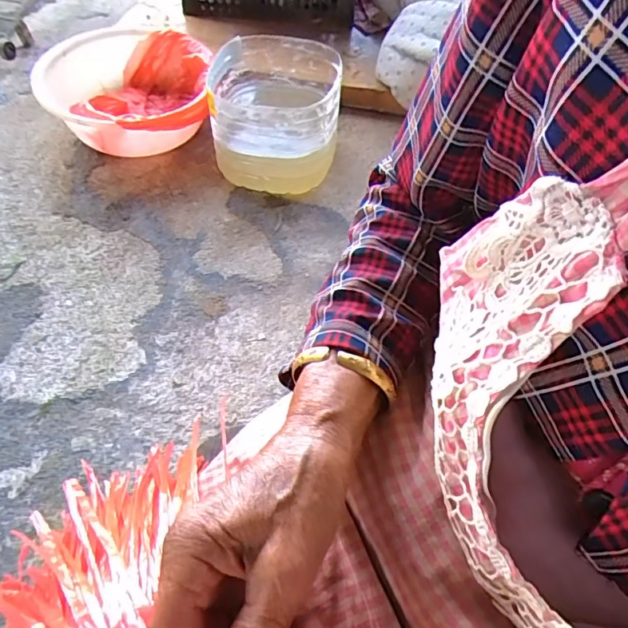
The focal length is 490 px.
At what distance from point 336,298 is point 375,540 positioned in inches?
5.48

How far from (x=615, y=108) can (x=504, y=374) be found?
0.335 feet

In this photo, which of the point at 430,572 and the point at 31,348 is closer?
the point at 430,572

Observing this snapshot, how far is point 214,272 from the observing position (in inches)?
35.51

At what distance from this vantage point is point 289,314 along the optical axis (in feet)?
2.832

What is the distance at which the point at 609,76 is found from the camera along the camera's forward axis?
158mm

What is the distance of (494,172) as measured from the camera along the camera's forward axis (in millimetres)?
245

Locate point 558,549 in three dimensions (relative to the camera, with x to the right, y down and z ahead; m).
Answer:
(0.115, 0.111, 0.232)

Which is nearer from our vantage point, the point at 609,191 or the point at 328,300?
the point at 609,191

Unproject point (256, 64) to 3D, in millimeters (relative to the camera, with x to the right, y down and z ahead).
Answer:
(-118, -511, 1010)

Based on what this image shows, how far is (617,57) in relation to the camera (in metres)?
0.154

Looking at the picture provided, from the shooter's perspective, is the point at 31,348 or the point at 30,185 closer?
the point at 31,348

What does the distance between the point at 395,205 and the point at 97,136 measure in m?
0.846

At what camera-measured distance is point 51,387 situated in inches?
29.65

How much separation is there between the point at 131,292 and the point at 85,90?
632mm

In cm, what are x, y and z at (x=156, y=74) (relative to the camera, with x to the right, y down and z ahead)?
(-37.7, -57.2, 118.0)

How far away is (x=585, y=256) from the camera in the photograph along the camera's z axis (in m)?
0.176

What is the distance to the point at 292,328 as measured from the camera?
0.847 m

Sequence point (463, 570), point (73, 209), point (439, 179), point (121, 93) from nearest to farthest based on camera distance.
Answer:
1. point (463, 570)
2. point (439, 179)
3. point (73, 209)
4. point (121, 93)

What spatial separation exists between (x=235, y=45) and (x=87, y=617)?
38.35 inches

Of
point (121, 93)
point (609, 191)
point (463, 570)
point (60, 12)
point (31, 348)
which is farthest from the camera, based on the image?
point (60, 12)

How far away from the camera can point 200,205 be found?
0.985 m

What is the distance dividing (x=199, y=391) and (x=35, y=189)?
575 millimetres
